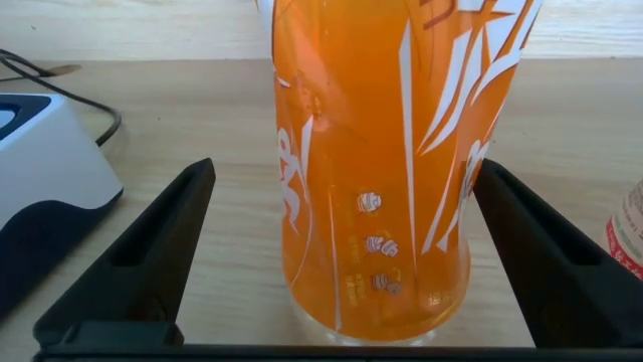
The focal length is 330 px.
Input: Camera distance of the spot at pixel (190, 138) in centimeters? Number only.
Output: 26.4
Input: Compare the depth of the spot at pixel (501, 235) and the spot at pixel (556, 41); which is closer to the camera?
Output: spot at pixel (501, 235)
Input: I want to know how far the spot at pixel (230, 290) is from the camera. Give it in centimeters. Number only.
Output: 15.0
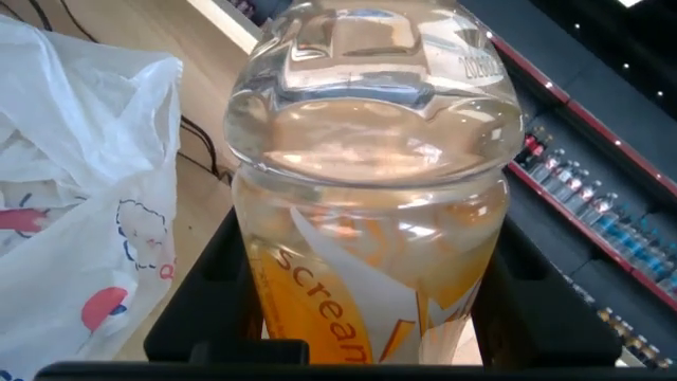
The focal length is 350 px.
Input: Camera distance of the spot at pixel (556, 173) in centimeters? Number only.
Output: 166.5
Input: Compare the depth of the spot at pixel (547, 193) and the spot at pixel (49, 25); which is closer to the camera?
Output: spot at pixel (49, 25)
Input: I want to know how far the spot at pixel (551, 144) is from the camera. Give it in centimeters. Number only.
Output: 170.8
